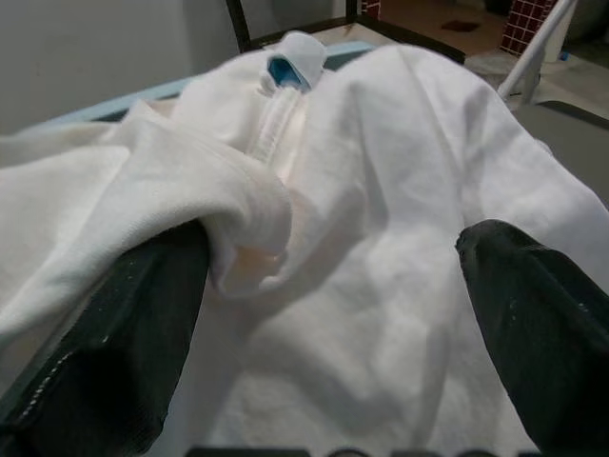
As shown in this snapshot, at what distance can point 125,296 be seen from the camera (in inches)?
2.46

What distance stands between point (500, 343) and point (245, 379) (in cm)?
7.0

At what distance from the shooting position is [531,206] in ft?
0.46

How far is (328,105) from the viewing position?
0.14 meters

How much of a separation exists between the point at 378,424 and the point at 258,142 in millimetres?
98

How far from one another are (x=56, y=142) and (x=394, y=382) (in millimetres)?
133

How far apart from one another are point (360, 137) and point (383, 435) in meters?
0.10

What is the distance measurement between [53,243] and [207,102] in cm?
8.5

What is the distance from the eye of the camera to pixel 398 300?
126 mm

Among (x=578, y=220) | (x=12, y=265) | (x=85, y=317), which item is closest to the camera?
(x=85, y=317)

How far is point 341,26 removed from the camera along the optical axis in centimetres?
101.9

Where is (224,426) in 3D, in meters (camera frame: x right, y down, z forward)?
(-0.023, 0.058, 0.109)

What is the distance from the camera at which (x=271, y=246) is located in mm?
107

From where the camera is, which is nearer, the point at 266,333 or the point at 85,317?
the point at 85,317

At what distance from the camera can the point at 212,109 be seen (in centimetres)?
15.2

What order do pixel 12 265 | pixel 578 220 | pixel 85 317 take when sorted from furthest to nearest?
1. pixel 578 220
2. pixel 12 265
3. pixel 85 317

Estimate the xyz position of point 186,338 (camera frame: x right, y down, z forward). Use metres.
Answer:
(-0.023, 0.023, 0.076)

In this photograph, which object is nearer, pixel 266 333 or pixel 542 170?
pixel 266 333

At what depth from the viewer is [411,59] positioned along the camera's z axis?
15.9cm

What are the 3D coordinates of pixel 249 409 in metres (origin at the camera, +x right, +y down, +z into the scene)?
(-0.016, 0.054, 0.112)

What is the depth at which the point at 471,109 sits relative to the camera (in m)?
0.15

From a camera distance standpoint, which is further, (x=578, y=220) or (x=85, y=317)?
(x=578, y=220)

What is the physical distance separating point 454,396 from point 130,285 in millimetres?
107
